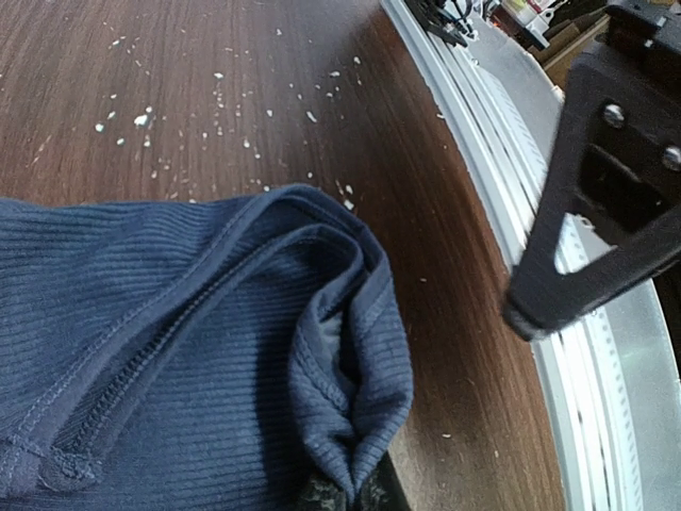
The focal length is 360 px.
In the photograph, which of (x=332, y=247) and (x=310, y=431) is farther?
(x=332, y=247)

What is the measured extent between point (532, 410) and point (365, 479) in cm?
12.9

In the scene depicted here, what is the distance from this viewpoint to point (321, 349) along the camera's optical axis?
86mm

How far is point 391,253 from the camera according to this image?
0.14 metres

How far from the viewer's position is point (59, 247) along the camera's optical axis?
65 mm

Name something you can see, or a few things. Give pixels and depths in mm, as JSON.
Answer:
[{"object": "navy underwear", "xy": [214, 350], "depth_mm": 83}]

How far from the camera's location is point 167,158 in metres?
0.11

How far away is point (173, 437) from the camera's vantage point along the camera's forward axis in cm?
7.0

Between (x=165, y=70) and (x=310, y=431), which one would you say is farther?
(x=165, y=70)

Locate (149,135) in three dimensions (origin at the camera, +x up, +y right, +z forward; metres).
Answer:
(0.045, -0.069, 0.105)

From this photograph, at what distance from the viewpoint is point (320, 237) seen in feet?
0.34

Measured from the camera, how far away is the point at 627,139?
0.08 m

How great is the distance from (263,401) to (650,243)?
107mm

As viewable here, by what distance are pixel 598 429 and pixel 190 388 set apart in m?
0.26

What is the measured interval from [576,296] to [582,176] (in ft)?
0.22

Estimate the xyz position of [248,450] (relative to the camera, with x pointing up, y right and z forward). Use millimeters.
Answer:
(-45, -25, 77)

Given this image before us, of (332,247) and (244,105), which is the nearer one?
(332,247)

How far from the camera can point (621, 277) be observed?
72 millimetres
